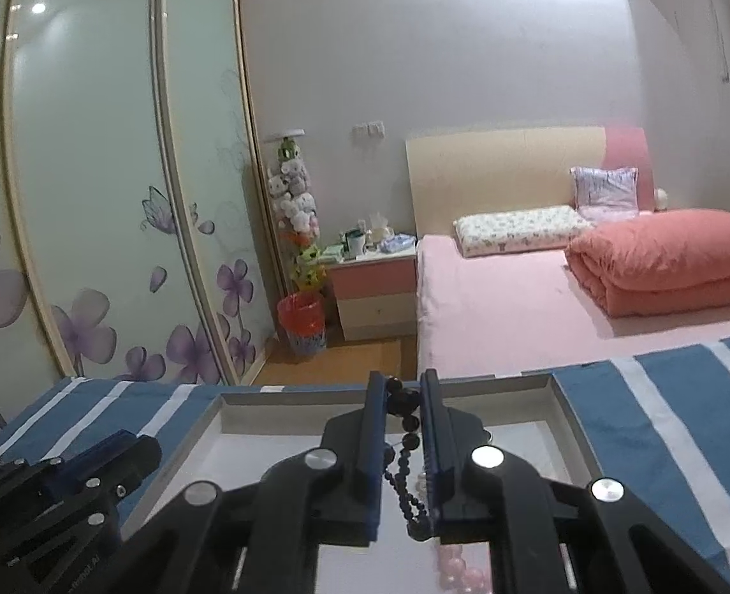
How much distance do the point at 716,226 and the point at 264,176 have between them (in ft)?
7.181

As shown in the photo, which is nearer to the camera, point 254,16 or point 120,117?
point 120,117

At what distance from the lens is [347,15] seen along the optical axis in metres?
1.827

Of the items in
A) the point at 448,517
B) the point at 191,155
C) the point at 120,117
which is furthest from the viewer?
the point at 191,155

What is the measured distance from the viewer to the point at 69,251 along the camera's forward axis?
894 mm

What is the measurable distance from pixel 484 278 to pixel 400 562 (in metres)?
1.353

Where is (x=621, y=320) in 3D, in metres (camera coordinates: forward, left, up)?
(0.973, -0.749, -0.075)

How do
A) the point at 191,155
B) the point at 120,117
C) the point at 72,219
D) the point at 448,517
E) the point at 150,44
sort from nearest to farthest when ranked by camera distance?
1. the point at 448,517
2. the point at 72,219
3. the point at 120,117
4. the point at 150,44
5. the point at 191,155

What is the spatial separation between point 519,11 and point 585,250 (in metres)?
1.549

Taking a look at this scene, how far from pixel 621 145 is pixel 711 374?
2085mm

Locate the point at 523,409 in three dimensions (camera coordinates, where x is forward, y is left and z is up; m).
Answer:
(0.309, -0.135, -0.098)

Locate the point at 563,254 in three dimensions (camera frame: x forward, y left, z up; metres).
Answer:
(1.550, -0.866, 0.185)

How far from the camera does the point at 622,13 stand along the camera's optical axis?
1522 mm

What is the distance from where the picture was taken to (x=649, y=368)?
319mm

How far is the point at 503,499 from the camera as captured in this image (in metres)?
0.062

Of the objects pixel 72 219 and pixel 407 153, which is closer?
pixel 72 219

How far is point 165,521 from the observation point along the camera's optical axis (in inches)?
2.24

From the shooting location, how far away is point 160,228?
134.9 cm

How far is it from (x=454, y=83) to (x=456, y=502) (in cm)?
223.8

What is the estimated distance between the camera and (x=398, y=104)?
198.0cm

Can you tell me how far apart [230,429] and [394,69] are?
6.899ft

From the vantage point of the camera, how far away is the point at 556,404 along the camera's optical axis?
11.36 inches

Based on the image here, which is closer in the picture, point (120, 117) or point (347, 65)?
point (120, 117)
